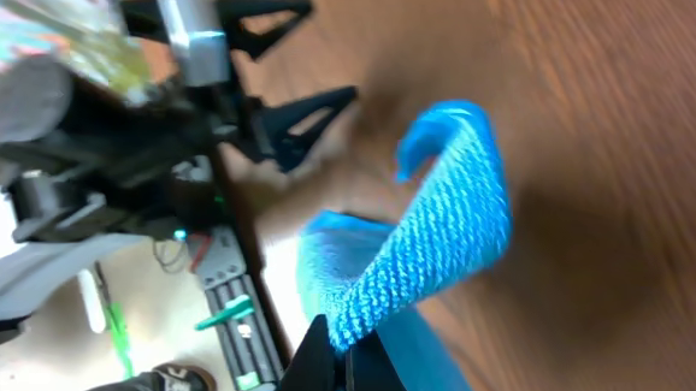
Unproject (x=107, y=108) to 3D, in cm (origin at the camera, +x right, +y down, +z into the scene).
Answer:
(-16.3, -5.9, 25.8)

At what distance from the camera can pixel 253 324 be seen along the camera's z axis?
45.5cm

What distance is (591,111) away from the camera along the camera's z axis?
40.1cm

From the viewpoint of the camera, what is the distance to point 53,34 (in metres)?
1.030

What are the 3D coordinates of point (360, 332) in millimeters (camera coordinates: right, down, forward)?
(3, 28, 79)

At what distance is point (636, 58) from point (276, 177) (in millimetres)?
406

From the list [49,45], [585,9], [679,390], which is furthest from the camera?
[49,45]

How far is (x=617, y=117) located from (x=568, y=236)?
0.128 meters

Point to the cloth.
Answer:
(437, 237)

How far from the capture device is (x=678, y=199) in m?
0.371

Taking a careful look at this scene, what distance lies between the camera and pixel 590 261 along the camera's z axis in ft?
1.259

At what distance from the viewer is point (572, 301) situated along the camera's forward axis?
384 millimetres

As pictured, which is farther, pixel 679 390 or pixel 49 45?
pixel 49 45

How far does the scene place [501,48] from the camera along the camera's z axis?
434 millimetres

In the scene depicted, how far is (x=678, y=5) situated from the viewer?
1.285 feet

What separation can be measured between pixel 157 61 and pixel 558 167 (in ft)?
1.836

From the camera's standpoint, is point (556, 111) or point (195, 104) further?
point (556, 111)

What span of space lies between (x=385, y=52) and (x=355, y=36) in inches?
1.81
